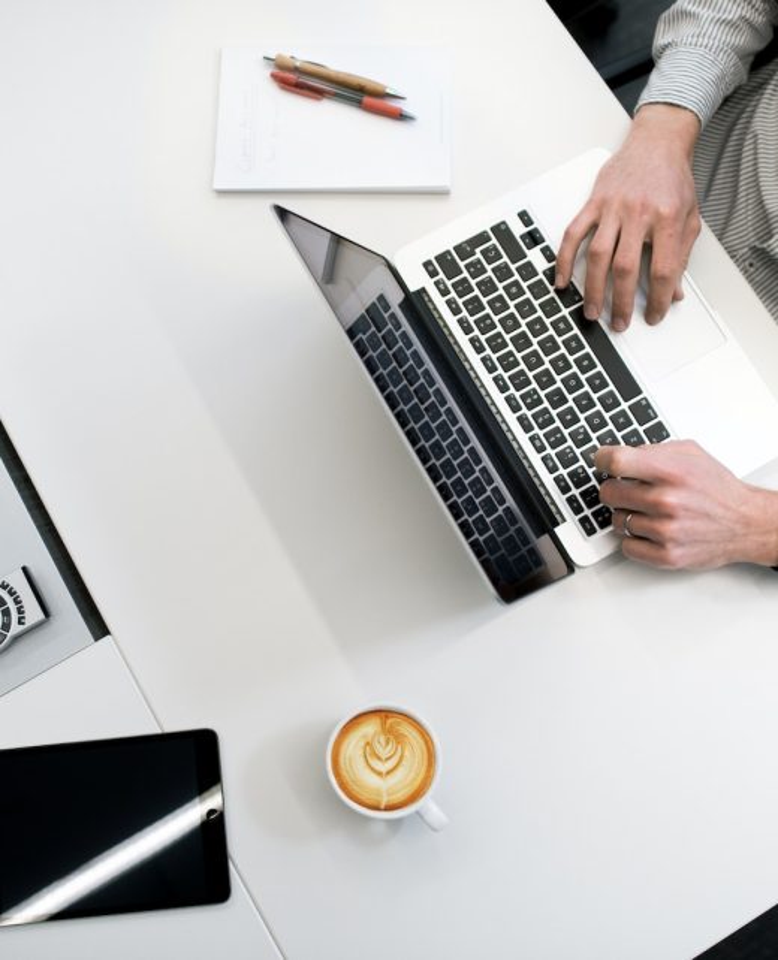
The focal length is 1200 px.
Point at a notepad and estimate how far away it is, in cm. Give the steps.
Location: (334, 127)
Endpoints: (217, 127), (448, 121)
Apparent size = √((448 - 217)² + (127 - 121)²) = 231 px
Actual size ≈ 20.8 cm
Depth = focal length × actual size / apparent size = 1200 × 20.8 / 231 = 108.1 cm
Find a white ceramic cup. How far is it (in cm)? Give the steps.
Location: (410, 808)
Endpoints: (349, 714), (436, 829)
Apparent size = √((436 - 349)² + (829 - 714)²) = 144 px
Actual size ≈ 11.3 cm
Depth = focal length × actual size / apparent size = 1200 × 11.3 / 144 = 94.2 cm
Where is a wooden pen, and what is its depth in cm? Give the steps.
Location: (334, 77)
Endpoints: (265, 57), (404, 97)
Apparent size = √((404 - 265)² + (97 - 57)²) = 145 px
Actual size ≈ 13.1 cm
Depth = focal length × actual size / apparent size = 1200 × 13.1 / 145 = 108.4 cm
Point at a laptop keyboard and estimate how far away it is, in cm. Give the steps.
Location: (543, 359)
Endpoints: (475, 237), (609, 527)
Apparent size = √((609 - 475)² + (527 - 237)²) = 319 px
Actual size ≈ 27.0 cm
Depth = focal length × actual size / apparent size = 1200 × 27.0 / 319 = 101.6 cm
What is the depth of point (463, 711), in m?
1.006
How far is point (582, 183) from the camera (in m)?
1.054
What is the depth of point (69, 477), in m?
1.050
